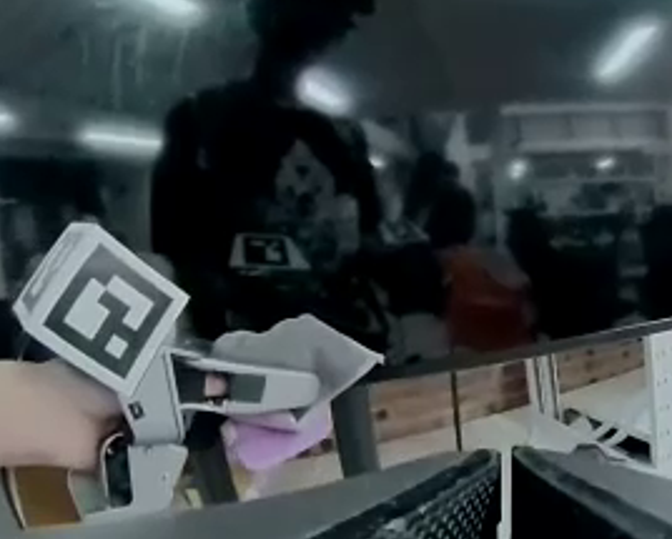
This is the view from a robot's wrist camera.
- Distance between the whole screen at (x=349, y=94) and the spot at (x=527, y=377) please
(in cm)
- about 120.3 cm
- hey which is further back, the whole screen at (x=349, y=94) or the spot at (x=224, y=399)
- the whole screen at (x=349, y=94)
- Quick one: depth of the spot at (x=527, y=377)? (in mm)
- about 1184 mm
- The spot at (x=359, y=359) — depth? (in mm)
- about 302 mm
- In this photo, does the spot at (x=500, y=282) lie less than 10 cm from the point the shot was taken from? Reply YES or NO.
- NO
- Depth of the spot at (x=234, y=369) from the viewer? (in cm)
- about 25.5 cm
